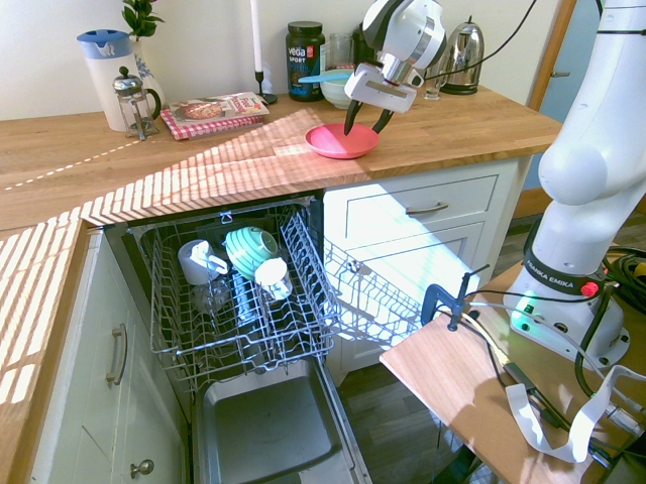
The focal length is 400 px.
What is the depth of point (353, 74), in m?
0.94
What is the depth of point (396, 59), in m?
0.92
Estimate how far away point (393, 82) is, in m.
0.96
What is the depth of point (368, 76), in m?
0.93
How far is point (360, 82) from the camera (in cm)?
92.9
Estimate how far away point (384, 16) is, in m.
0.77
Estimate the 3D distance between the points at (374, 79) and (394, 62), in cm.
5.6
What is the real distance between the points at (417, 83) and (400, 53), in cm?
16.8
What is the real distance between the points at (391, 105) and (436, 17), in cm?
23.0
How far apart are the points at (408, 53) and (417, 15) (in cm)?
7.1
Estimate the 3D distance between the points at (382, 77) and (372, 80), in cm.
2.3
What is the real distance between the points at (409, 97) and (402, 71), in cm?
10.5
